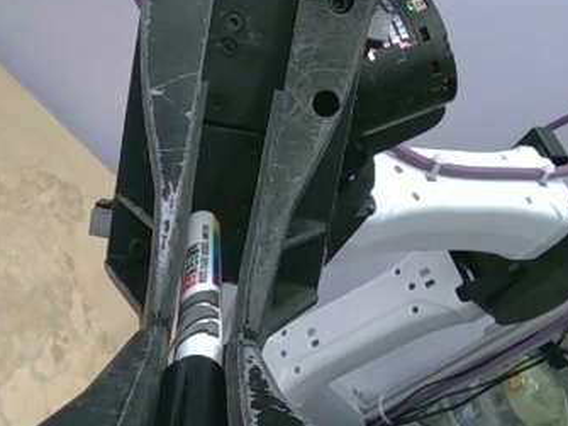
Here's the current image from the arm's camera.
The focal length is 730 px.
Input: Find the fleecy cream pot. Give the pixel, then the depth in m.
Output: I can't spot any fleecy cream pot.
Input: Do you think the marker or the surface at (41, 304) is closer to the camera?
Output: The marker is closer.
Input: With the surface at (380, 219) as zero, what's the depth of the surface at (382, 333) (m)?
Output: I'd say 0.172 meters.
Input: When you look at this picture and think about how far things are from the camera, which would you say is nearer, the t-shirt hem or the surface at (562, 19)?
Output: I can't tell, because I don't see any t-shirt hem.
